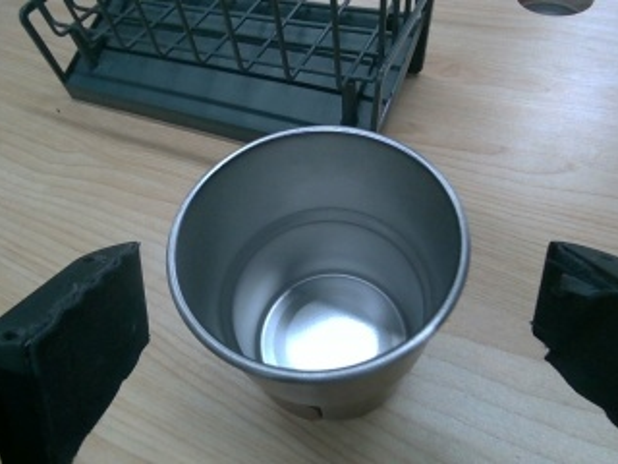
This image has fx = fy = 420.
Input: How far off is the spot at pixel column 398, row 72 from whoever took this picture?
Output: 8.9 inches.
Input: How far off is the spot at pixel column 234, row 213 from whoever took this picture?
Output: 5.5 inches.
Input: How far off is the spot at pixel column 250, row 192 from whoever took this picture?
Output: 5.5 inches.
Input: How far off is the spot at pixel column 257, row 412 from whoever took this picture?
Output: 6.5 inches.
